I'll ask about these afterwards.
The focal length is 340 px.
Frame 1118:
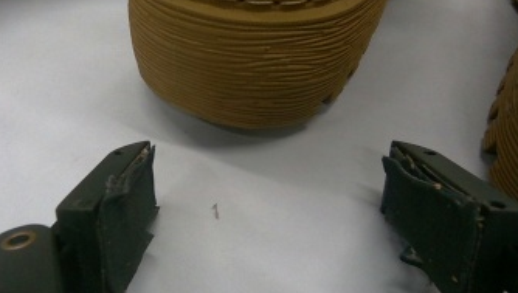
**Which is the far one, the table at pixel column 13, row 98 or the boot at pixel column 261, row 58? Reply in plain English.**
The table, I'd say.

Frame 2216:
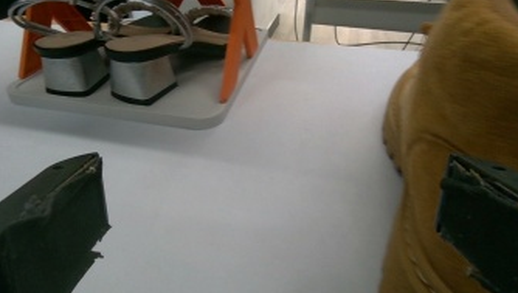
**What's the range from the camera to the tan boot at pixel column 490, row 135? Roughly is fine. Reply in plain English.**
Roughly 11 cm.

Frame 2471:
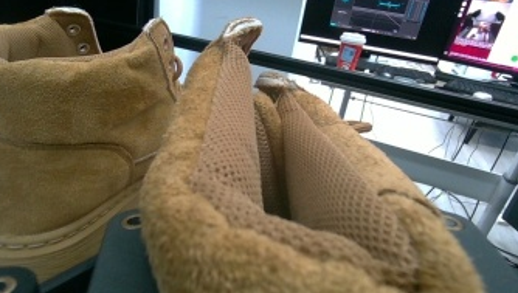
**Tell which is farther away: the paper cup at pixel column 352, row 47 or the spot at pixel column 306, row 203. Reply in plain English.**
The paper cup at pixel column 352, row 47 is farther.

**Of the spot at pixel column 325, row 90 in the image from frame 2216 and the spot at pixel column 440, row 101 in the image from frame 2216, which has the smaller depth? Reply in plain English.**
The spot at pixel column 440, row 101 in the image from frame 2216 sits closer.

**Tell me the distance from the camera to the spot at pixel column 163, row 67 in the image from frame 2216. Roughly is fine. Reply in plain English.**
Depth: 32 cm.

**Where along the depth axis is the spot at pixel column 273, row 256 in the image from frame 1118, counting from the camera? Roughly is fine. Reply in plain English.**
About 10 cm from the camera.

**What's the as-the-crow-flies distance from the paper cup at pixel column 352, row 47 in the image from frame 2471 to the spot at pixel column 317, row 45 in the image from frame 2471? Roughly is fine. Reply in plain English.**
It comes to 36 cm.

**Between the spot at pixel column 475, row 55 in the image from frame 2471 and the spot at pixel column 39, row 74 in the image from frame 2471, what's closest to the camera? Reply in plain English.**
Pretty sure it's the spot at pixel column 39, row 74 in the image from frame 2471.

